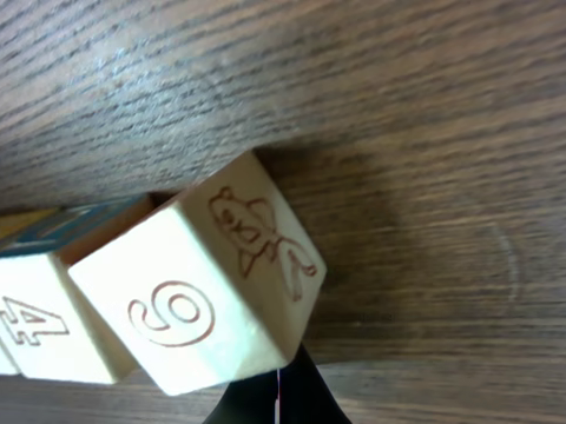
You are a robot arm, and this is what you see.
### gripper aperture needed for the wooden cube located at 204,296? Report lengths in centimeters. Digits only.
3.9

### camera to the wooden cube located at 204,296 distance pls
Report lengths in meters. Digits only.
0.058

